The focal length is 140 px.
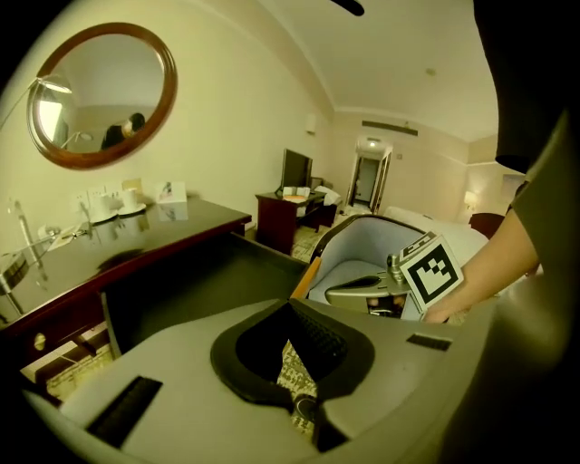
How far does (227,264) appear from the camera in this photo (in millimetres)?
402

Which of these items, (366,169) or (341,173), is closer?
(341,173)

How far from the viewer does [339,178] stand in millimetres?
3136

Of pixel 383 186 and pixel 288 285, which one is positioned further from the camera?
pixel 383 186

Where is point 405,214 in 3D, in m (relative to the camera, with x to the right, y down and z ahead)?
(2.184, -0.285, 2.061)

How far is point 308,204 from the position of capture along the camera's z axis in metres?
1.57

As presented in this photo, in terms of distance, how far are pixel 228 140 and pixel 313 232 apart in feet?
5.77

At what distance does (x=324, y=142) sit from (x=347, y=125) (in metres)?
0.96

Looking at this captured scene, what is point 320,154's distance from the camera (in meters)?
2.47

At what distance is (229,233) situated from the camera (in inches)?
18.75

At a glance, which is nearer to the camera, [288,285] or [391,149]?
[288,285]

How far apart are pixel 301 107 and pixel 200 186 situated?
67.76 inches

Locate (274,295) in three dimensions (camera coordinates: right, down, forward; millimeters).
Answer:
(-32, 167, 324)

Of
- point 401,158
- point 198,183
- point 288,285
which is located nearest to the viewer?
point 288,285

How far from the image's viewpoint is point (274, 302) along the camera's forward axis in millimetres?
100

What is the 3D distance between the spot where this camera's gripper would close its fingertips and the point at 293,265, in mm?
281

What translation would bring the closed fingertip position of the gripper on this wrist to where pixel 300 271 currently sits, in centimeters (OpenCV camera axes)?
(3.0, 6.6, 27.0)

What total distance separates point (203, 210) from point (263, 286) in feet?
1.42

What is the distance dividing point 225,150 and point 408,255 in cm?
114.2

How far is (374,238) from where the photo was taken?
0.89 meters

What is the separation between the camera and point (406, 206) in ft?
8.97

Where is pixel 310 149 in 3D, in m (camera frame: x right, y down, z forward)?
(0.385, -1.318, 2.059)

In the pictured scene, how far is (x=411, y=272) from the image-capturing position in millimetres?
147

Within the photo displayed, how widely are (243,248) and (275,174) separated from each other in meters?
1.24

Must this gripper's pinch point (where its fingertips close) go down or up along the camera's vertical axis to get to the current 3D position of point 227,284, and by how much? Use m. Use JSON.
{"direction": "down", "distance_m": 0.092}

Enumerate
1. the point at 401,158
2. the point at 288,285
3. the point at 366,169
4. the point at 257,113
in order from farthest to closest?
1. the point at 366,169
2. the point at 401,158
3. the point at 257,113
4. the point at 288,285

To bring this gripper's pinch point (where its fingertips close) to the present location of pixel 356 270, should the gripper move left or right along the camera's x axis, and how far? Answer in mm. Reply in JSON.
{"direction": "right", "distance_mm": 459}
